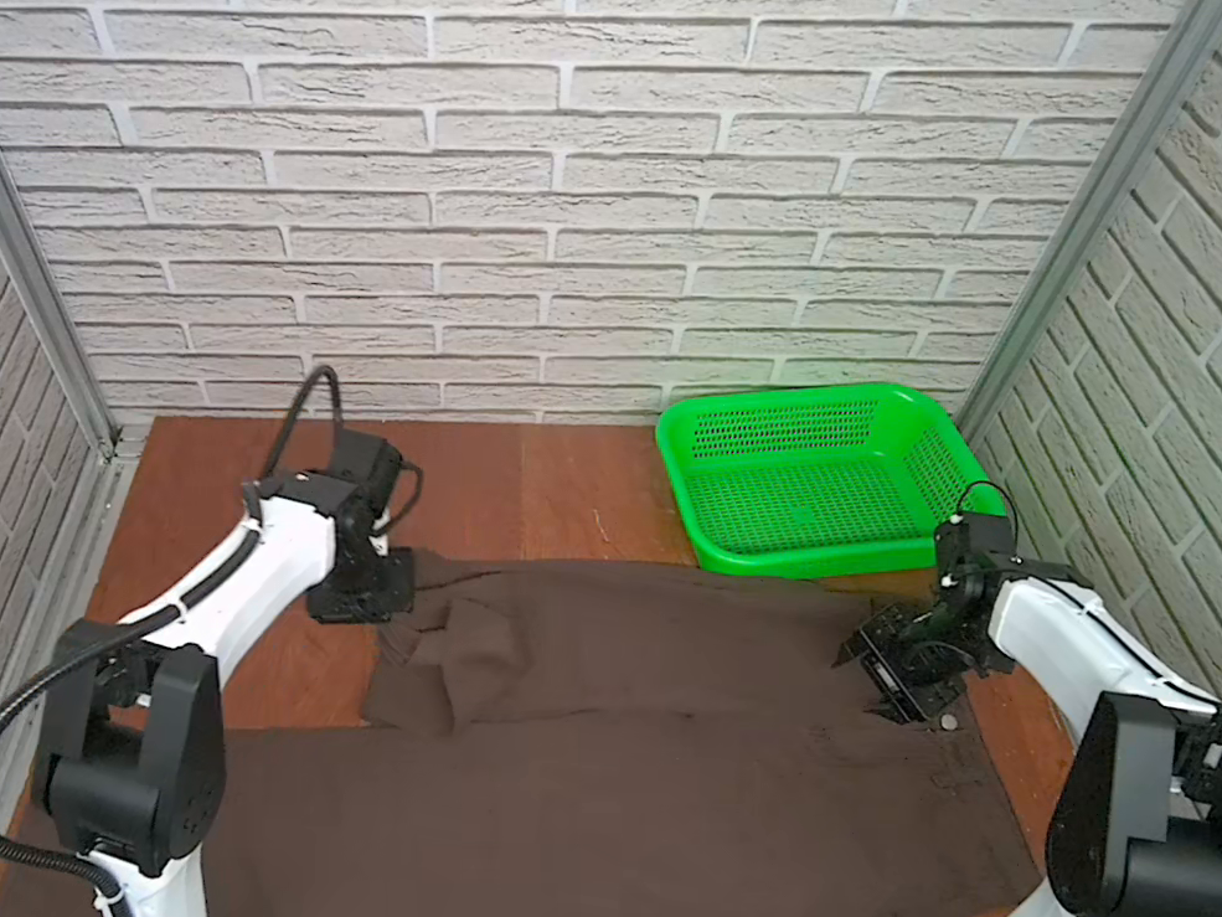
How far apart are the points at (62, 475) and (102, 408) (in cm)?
11.2
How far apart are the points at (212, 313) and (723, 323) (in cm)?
65.0
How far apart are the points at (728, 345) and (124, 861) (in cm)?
94.8
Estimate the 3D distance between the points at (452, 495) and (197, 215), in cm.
45.1
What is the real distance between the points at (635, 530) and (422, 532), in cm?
27.2
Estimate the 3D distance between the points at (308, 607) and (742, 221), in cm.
66.2
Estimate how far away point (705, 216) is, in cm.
103.8
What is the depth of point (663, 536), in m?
1.144
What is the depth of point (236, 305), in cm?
112.9
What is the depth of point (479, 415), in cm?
126.4
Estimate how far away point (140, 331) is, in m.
1.153
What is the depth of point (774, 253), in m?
1.080
